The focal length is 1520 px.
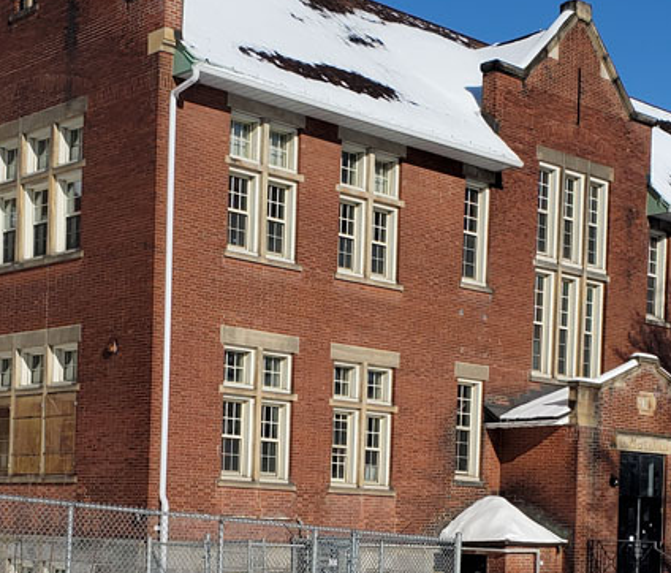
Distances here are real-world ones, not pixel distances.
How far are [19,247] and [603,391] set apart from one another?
1161 cm

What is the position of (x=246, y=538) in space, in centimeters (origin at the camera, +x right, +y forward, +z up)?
(-154, 2637, -433)

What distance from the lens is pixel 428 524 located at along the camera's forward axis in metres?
29.7

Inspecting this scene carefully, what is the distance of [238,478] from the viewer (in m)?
26.7

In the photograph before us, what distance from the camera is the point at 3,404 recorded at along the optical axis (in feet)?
95.9

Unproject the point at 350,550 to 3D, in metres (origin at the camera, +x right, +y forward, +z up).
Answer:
(0.25, 26.11, -4.47)

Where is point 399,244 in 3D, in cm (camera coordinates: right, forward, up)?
(124, 2958, 82)

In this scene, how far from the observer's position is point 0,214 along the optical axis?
97.8 ft

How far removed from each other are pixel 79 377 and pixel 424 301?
23.0ft

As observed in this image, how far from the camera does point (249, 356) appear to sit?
27203mm

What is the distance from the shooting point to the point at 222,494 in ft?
86.6

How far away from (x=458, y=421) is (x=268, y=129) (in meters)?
7.46

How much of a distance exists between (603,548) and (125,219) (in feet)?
36.7

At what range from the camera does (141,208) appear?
2609 cm

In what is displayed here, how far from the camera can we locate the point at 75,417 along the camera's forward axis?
89.7ft

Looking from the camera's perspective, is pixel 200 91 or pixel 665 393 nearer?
pixel 200 91

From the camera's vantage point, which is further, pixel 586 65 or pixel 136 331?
pixel 586 65

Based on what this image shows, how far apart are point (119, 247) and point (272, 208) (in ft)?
9.83

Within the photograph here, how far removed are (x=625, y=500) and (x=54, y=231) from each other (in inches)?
488

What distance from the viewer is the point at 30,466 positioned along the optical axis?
1110 inches

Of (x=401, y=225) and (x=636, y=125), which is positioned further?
(x=636, y=125)
